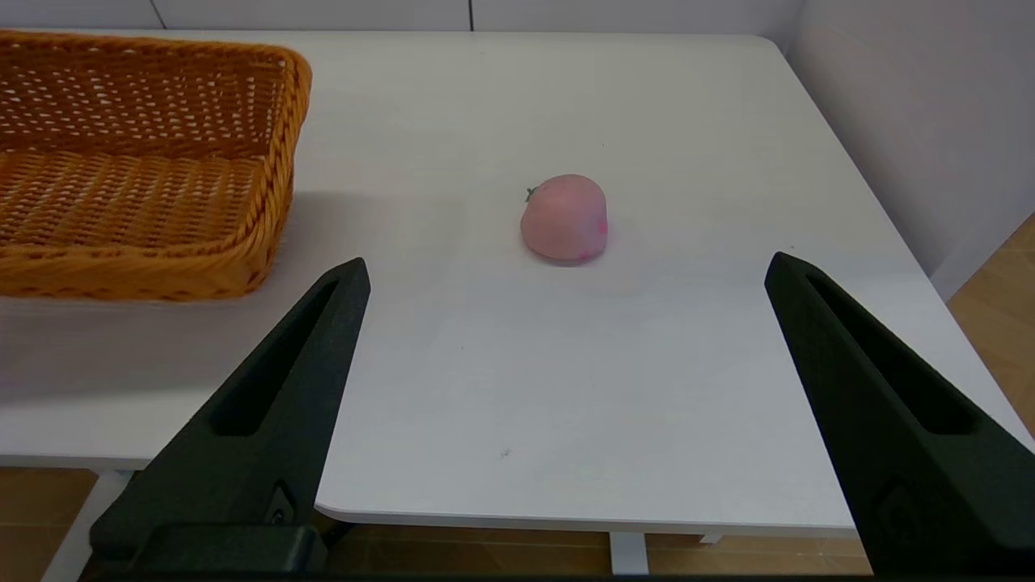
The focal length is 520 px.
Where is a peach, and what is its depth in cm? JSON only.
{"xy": [563, 219], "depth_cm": 34.3}
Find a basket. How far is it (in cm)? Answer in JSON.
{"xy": [146, 162], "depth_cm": 42.2}
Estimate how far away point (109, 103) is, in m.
0.390
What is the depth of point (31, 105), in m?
0.389
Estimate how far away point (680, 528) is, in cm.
24.7
